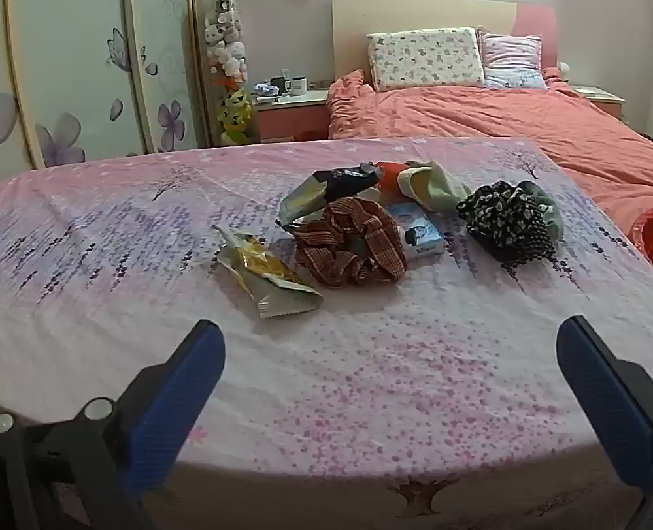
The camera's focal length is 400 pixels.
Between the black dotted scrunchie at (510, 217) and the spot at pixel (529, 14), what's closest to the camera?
The black dotted scrunchie at (510, 217).
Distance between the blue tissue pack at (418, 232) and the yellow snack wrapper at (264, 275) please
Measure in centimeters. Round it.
15 cm.
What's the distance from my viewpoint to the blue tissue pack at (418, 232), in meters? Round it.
0.37 m.
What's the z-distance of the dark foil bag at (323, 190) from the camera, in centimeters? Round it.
37 cm.
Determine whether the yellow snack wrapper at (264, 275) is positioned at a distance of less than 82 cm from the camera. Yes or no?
Yes.
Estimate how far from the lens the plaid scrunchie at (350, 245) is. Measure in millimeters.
338 mm.
